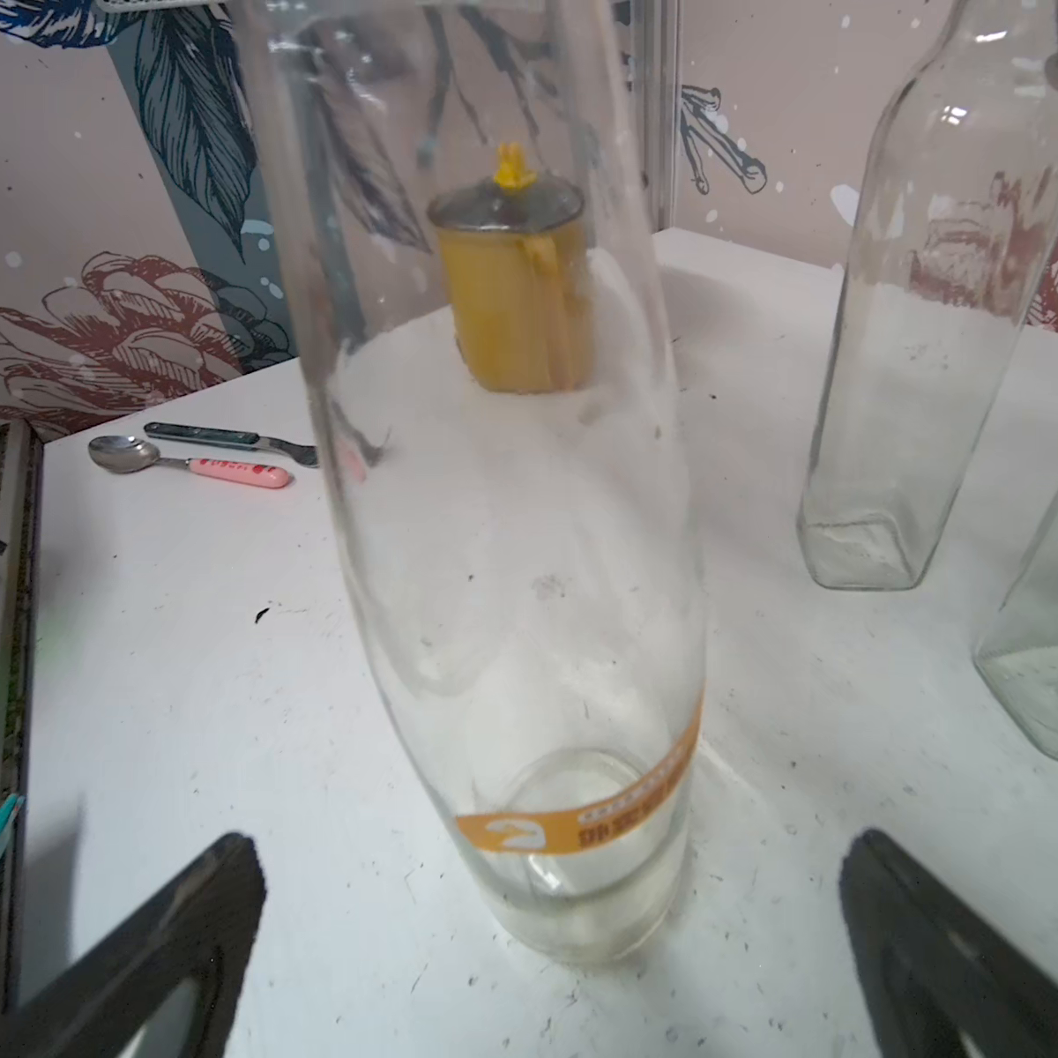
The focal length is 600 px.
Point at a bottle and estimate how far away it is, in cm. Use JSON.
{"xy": [982, 137], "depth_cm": 18.7}
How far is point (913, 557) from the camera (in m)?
0.284
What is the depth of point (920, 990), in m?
0.080
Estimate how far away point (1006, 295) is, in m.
0.208
